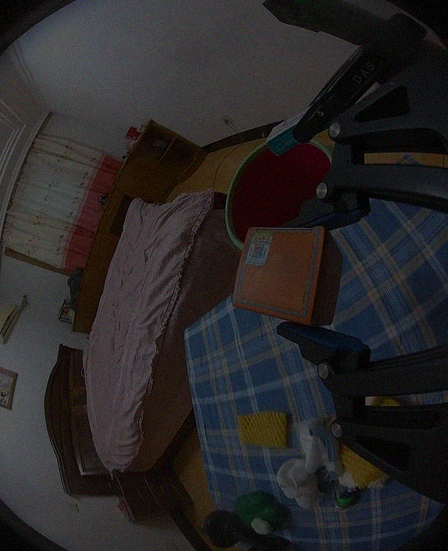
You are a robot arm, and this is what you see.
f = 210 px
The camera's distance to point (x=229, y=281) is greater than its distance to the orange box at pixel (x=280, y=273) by 75 centimeters.
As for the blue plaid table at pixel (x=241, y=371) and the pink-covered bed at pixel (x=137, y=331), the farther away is the pink-covered bed.
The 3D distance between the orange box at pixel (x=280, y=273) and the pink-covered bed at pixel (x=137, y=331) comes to 91 centimeters.
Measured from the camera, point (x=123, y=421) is 91 centimeters away.
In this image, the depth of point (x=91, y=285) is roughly 270 centimeters.
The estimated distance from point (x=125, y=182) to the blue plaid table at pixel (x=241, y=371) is 290 centimeters.
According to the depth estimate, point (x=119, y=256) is 168 centimeters from the camera.
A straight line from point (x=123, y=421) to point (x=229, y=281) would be 102 centimeters long.
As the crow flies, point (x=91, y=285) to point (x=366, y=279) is 332 centimeters.
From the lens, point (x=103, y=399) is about 128 centimeters away.
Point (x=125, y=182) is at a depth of 241 centimeters.
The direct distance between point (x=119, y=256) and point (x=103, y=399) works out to 123 centimeters.
